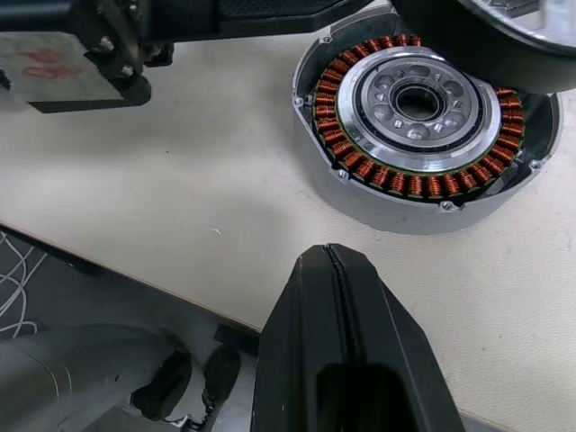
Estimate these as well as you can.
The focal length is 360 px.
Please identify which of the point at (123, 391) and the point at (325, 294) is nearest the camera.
point at (325, 294)

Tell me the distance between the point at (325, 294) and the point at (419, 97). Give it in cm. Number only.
10.4

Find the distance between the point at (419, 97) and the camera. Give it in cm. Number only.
14.0

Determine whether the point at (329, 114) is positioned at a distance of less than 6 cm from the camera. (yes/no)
No.

